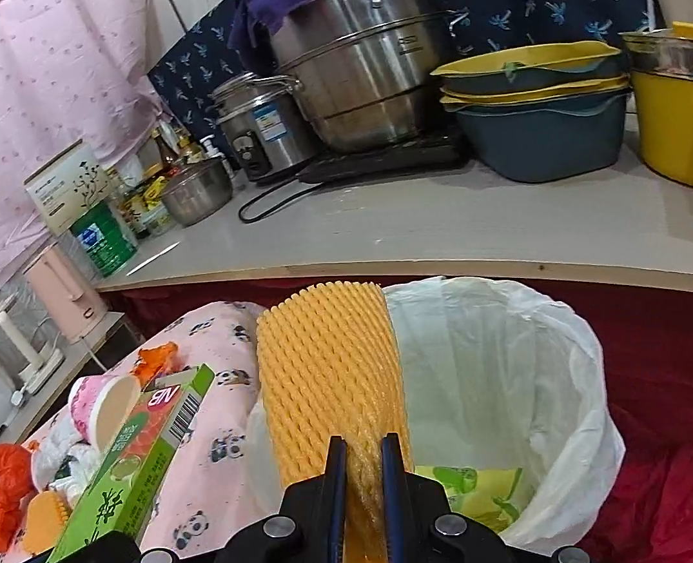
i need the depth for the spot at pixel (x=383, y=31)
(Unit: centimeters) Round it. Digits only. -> 47
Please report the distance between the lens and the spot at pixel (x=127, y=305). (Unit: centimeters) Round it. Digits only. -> 103
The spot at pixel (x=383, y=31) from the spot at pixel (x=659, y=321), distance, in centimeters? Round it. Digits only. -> 50
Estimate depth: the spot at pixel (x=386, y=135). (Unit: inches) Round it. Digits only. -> 22
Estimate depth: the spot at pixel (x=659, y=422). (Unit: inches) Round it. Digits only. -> 16
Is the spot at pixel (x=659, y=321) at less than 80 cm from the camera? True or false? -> True
